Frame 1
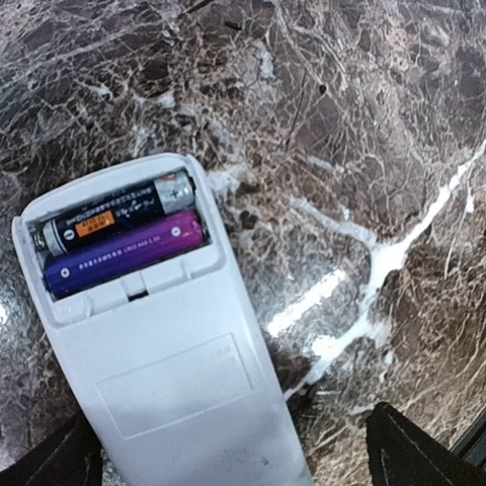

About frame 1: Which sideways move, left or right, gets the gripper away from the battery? Right
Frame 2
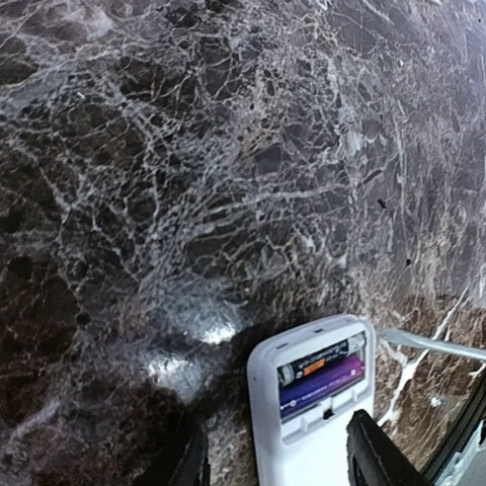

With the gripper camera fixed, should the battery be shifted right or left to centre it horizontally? Left
